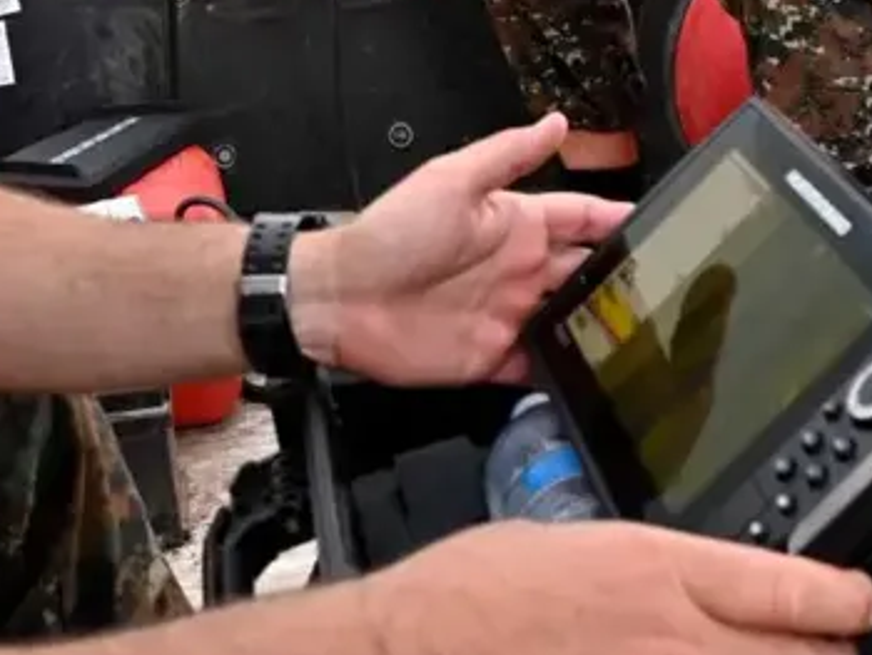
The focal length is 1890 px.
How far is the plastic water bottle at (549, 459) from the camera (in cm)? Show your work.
Edge pixels: (541, 392), (540, 522)
Real size ≈ 7.0 cm
Size in the image = √((541 - 540)² + (522 - 392)²) = 130 px
Depth = focal length × real size / size in the image = 1890 × 7.0 / 130 = 101.8 cm
